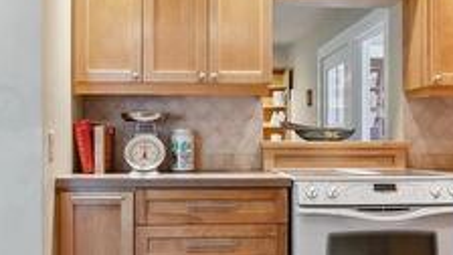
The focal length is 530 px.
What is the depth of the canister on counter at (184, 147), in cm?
286.1
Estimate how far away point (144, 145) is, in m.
2.69
